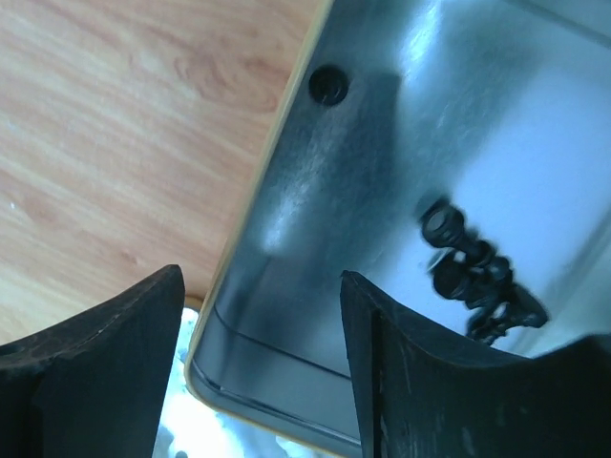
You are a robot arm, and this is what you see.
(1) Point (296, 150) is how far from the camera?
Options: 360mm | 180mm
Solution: 180mm
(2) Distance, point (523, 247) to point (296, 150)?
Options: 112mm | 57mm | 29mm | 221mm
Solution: 112mm
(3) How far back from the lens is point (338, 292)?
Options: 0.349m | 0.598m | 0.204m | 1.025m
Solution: 0.204m
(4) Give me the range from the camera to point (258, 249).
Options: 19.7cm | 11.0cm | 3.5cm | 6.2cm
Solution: 19.7cm
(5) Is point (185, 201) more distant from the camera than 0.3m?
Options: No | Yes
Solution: No
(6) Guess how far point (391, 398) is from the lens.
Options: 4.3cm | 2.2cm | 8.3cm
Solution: 8.3cm
